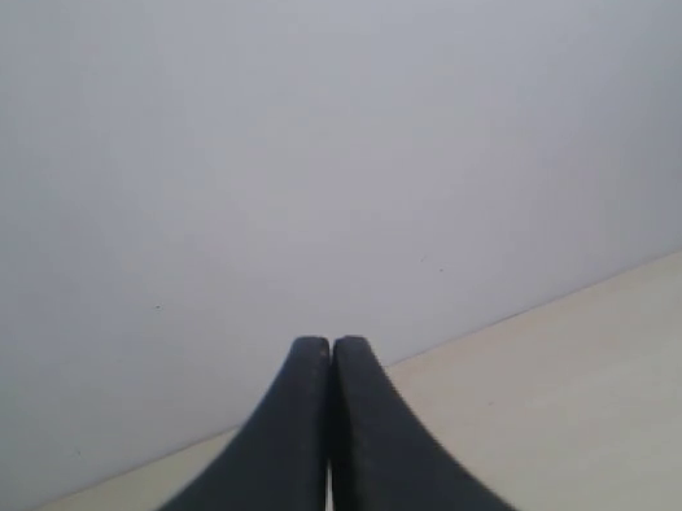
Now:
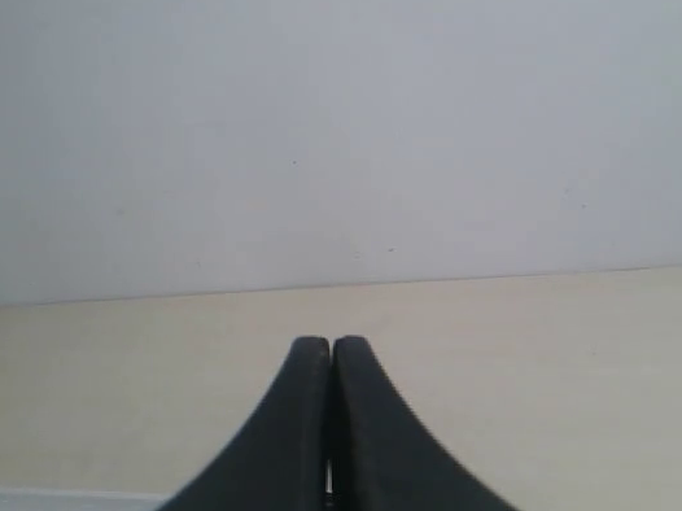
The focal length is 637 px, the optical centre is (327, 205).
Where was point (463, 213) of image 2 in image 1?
[340, 308]
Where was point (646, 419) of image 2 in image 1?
[557, 445]
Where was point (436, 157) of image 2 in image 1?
[297, 259]
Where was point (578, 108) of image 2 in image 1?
[407, 178]
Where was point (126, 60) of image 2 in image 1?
out of view
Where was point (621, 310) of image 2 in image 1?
[512, 355]
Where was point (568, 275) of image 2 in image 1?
[458, 341]
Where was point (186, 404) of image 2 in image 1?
out of view
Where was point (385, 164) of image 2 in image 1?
[250, 280]
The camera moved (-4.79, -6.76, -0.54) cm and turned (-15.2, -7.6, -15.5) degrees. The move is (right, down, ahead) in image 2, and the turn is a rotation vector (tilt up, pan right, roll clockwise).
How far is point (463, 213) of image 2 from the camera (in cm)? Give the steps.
In image 1: (340, 308)
Lens distortion: small
Without the rotation = (340, 308) rotated by (15.2, 7.6, 15.5) degrees = (419, 151)
Parallax in y = 151 − 213 = -62 px
Pixels from centre = 151 − 205 = -54 px
Depth = (focal length × move down − pixels from centre × move ahead) / parallax = (637 × (-6.76) − (-54) × (-0.54)) / (-62) = (-4306.12 − 29.16) / (-62) = -4335.28 / (-62) = 69.9 cm
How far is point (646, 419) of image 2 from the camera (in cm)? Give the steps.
In image 1: (557, 445)
Lens distortion: small
Without the rotation = (557, 445) rotated by (15.2, 7.6, 15.5) degrees = (586, 336)
Parallax in y = 336 − 419 = -83 px
Pixels from centre = 336 − 205 = 131 px
Depth = (focal length × move down − pixels from centre × move ahead) / parallax = (637 × (-6.76) − 131 × (-0.54)) / (-83) = (-4306.12 − (-70.74)) / (-83) = -4235.38 / (-83) = 51.0 cm
